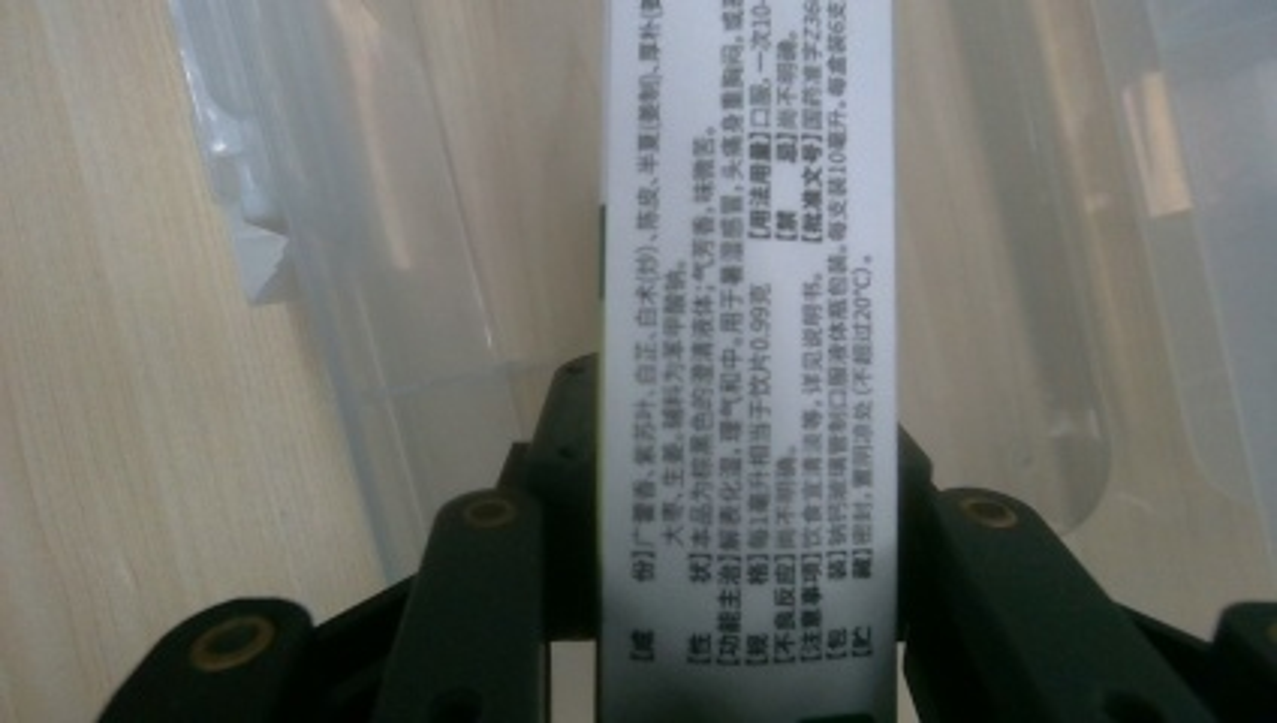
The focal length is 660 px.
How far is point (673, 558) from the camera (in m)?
0.07
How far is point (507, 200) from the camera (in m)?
0.20
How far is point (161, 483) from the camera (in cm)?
19.5
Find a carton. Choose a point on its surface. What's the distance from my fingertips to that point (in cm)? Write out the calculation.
Where the fingertips would meet: pixel (689, 399), depth ≈ 11.2 cm
Carton: pixel (748, 302), depth ≈ 6.7 cm
Ahead = object depth - fingertip depth = 6.7 - 11.2 = -4.5 cm
Right of the fingertips ≈ 0.2 cm
Down from the fingertips ≈ -1.2 cm
Total distance = √(ahead² + right² + down²) = √((-4.5)² + 0.2² + (-1.2)²) = 4.7 cm
